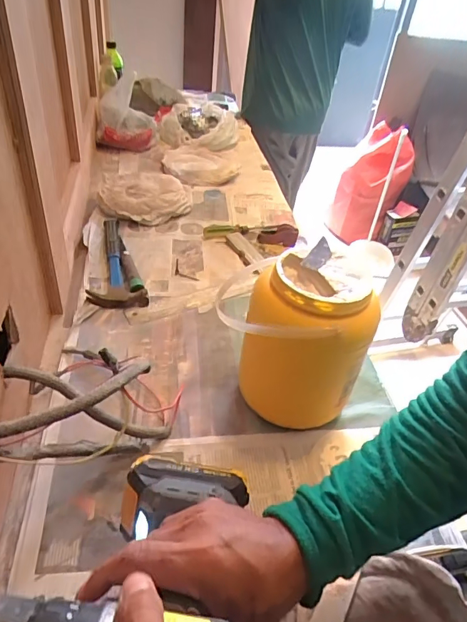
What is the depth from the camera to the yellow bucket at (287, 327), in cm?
58.8
